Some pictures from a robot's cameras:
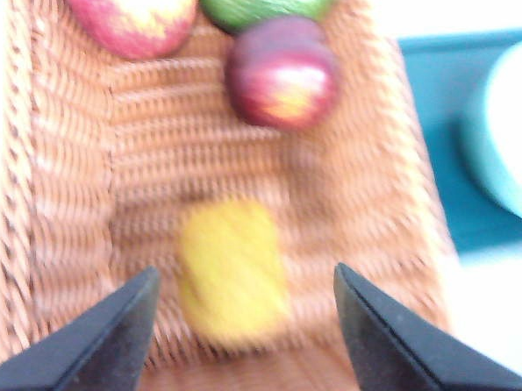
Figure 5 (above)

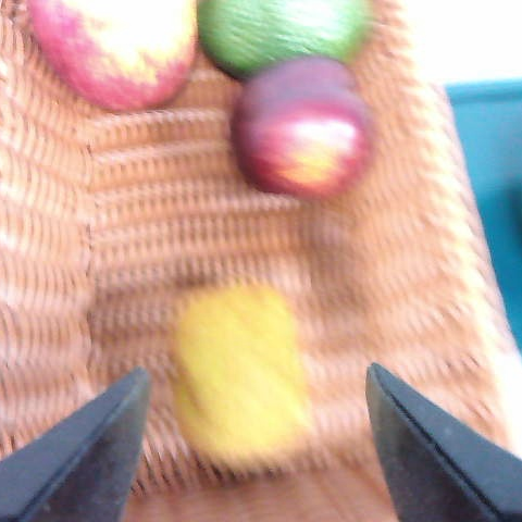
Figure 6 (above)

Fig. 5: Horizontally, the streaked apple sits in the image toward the left.
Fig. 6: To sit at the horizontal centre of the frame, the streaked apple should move right.
